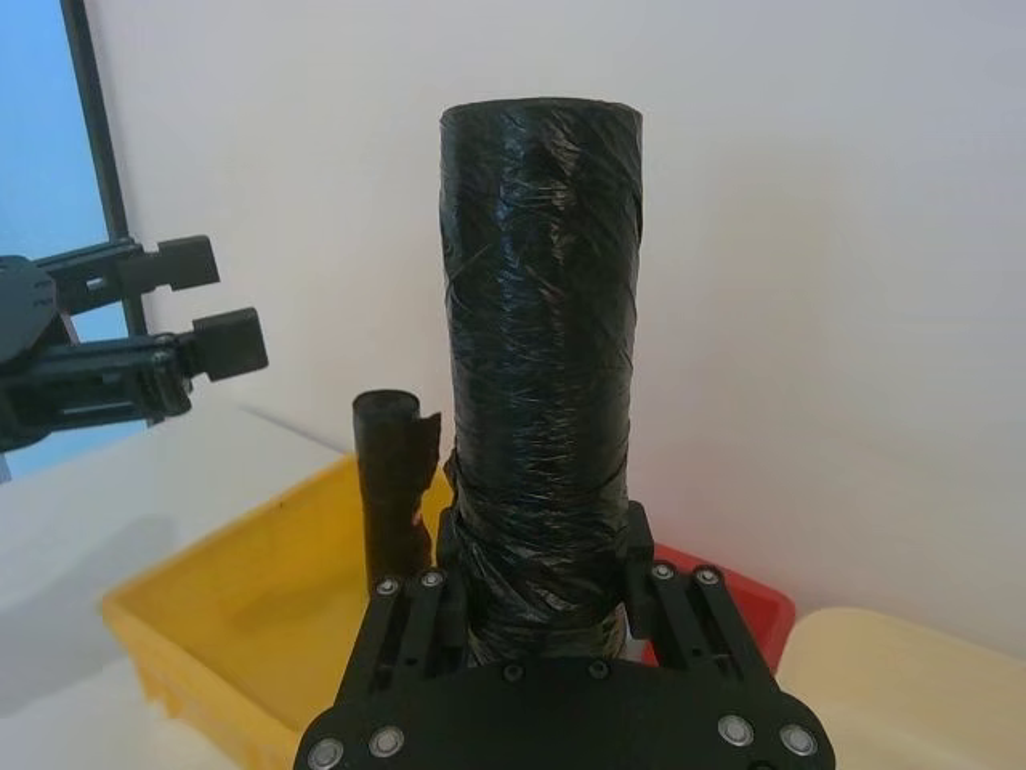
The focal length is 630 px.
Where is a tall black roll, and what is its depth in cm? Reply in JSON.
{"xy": [539, 172], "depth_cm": 11.7}
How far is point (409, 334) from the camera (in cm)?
58.9
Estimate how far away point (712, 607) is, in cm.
14.0
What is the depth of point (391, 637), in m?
0.133
